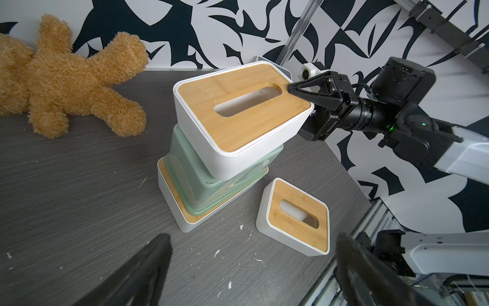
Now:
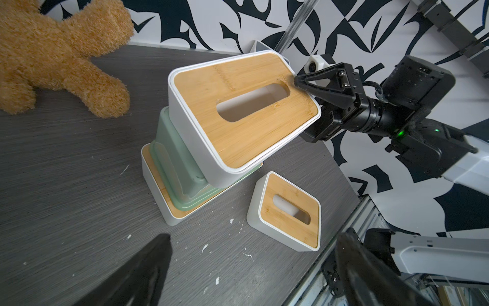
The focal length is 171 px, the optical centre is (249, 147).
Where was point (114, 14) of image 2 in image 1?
[132, 48]
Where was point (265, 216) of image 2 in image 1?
[273, 221]
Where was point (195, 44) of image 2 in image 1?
[201, 65]
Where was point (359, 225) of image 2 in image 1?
[372, 229]
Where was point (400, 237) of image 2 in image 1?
[410, 236]
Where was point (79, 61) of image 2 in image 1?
[104, 89]
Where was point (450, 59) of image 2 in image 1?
[447, 58]
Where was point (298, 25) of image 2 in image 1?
[297, 39]
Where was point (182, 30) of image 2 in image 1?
[189, 53]
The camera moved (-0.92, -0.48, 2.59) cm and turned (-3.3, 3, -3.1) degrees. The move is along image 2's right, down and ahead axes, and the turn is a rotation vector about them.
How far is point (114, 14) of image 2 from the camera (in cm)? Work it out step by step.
Match in image 1: (132, 48)
Lens distortion: small, but non-square pixels can throw off triangulation
Depth ≈ 30.1 cm
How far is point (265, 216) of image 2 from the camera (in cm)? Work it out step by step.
Match in image 1: (273, 221)
Lens distortion: small
With the camera's turn undone = (273, 221) rotated by (3.3, -3, 3.1) degrees = (260, 210)
Parallax in y = 210 - 216 = -6 px, too small to triangulate
Depth ≈ 37.4 cm
